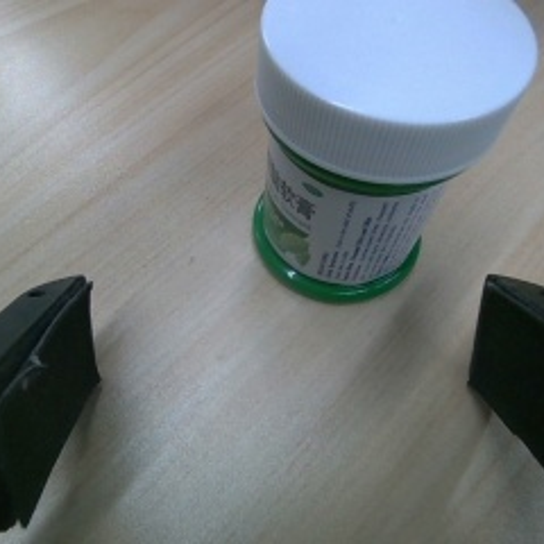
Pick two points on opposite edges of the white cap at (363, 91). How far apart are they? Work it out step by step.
Actual span ≈ 3.6 cm
Edges: (259, 91), (522, 91)
Apparent span = 522 - 259 = 263 px
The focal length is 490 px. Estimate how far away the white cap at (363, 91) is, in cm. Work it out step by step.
Distance from the camera = focal length × actual span / apparent span = 490 × 3.6 / 263 = 6.7 cm
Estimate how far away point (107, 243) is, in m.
0.12
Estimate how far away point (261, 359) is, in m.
0.10
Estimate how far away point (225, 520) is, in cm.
9.0
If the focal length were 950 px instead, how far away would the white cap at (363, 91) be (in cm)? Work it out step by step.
Distance from the camera = focal length × actual span / apparent span = 950 × 3.6 / 263 = 13.0 cm
